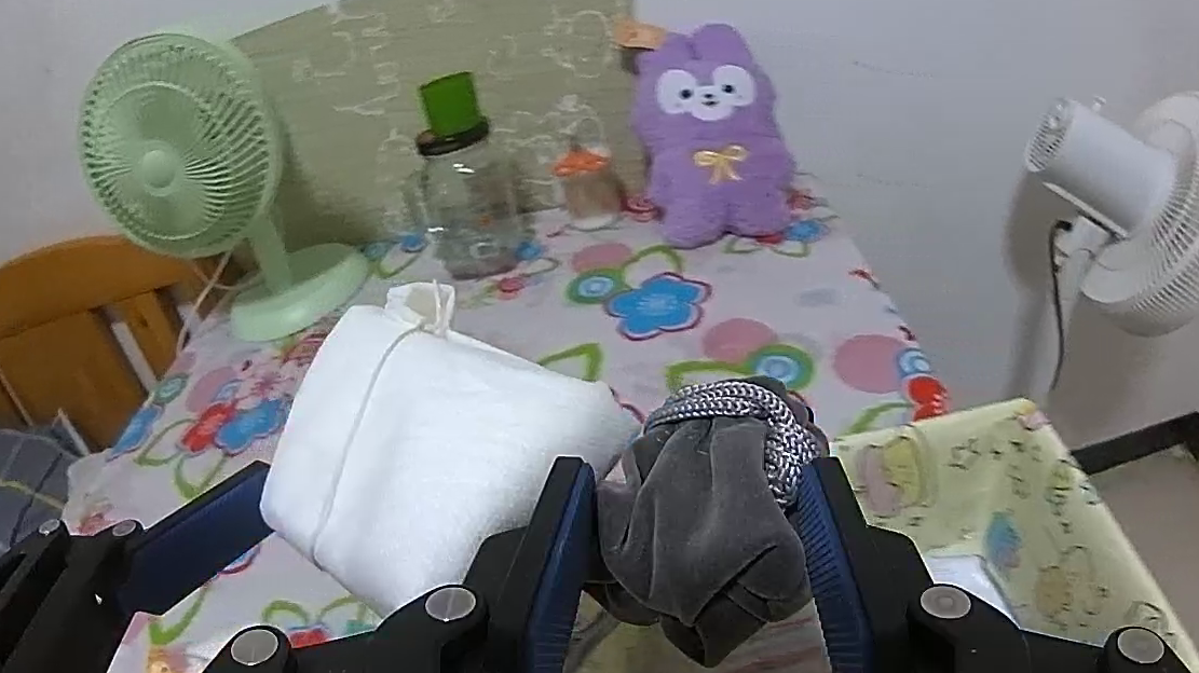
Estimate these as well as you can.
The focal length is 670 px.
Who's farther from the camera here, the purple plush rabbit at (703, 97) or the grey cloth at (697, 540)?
The more distant is the purple plush rabbit.
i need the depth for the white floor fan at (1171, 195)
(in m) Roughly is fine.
Estimated at 0.57 meters.
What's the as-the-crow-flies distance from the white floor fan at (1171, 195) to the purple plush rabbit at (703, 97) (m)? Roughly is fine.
0.50 meters or so.
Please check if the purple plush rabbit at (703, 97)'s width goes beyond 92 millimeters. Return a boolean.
True
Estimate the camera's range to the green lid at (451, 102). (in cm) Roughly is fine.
I'd estimate 54 centimeters.
